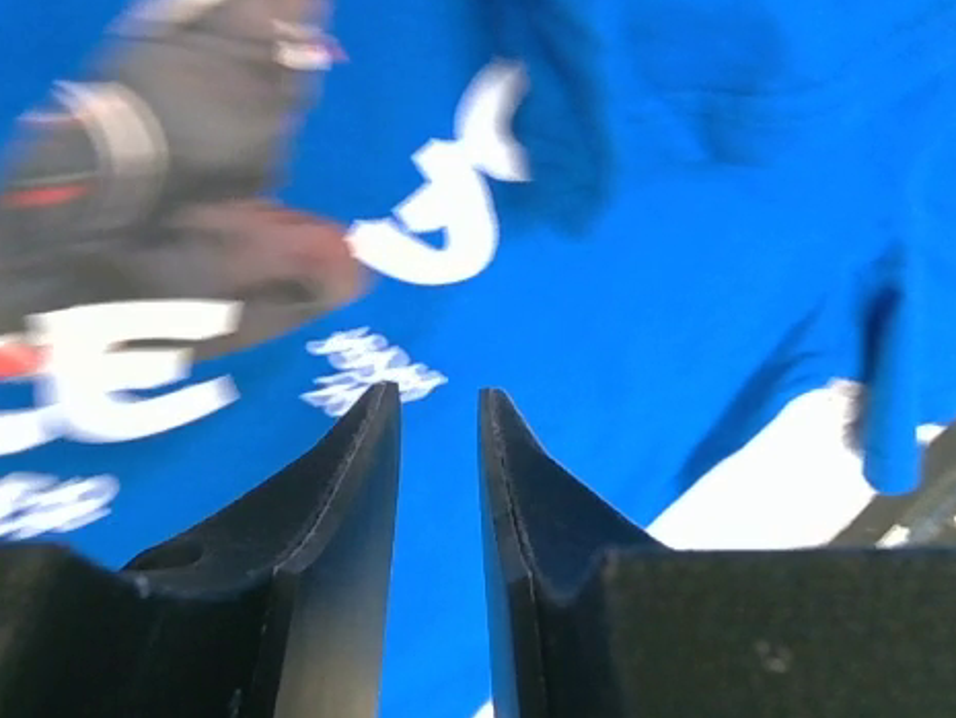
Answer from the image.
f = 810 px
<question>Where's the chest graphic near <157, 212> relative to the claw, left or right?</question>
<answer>left</answer>
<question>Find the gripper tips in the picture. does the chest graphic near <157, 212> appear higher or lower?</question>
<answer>higher</answer>
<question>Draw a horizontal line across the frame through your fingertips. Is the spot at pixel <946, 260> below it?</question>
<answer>no</answer>
